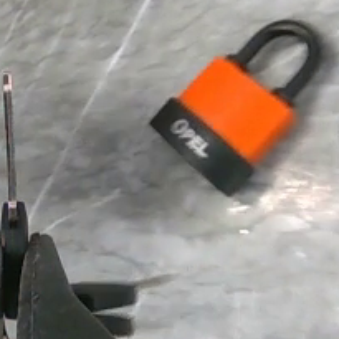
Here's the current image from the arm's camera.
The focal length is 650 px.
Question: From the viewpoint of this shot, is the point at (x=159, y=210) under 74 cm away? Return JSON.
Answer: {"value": true}

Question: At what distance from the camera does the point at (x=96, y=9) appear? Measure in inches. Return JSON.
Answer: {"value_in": 13.2}

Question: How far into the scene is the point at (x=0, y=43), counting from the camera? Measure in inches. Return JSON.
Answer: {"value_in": 14.2}

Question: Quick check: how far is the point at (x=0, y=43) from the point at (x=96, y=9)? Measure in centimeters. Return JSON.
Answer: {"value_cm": 6.4}

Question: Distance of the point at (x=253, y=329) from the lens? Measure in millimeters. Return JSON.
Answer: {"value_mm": 270}

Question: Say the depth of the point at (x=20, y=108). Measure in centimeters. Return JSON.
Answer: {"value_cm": 34.5}

